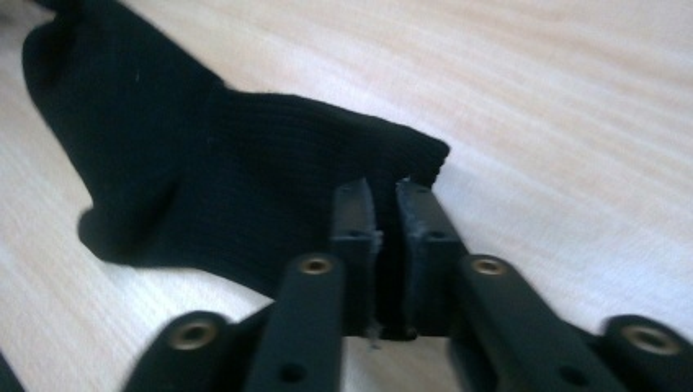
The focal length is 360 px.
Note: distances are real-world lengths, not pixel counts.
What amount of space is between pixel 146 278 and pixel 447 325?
0.383 ft

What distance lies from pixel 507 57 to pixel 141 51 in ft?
0.632

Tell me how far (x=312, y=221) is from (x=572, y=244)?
90 mm

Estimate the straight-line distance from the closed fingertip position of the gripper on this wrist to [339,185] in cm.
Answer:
1.6

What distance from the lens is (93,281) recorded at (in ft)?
0.472

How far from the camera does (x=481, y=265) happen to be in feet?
0.234

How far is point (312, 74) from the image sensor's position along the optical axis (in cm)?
17.5

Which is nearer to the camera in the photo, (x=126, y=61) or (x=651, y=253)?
(x=651, y=253)

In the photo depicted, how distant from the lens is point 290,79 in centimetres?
17.6

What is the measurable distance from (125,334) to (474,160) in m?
0.149

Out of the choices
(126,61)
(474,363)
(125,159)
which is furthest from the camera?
(126,61)

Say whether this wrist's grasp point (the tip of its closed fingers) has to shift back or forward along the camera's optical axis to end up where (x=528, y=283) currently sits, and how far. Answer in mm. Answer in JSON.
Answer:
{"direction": "back", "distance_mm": 48}

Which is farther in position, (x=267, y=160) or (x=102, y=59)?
(x=102, y=59)

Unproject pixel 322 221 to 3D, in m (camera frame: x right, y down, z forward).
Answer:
(-0.008, 0.009, 0.118)

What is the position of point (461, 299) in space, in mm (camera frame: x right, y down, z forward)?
(22, 20, 68)

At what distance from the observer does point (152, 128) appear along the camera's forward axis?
171mm

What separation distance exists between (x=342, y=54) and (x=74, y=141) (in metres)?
0.143

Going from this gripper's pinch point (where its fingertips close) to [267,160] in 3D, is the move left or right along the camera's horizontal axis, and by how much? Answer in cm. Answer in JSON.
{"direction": "left", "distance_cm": 3.9}

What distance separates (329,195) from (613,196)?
0.335ft

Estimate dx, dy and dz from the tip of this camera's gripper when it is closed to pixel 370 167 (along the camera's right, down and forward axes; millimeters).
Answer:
(-1, -16, 1)

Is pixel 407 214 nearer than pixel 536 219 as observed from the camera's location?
Yes

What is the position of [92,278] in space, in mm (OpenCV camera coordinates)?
(-104, 34, 144)

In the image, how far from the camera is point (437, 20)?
0.178 metres

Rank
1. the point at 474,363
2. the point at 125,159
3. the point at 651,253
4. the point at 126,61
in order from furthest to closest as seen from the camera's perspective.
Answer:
the point at 126,61
the point at 125,159
the point at 651,253
the point at 474,363

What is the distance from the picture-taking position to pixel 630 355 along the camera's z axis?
52 mm

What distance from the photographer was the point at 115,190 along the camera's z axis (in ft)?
0.517

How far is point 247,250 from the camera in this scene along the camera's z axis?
0.397ft
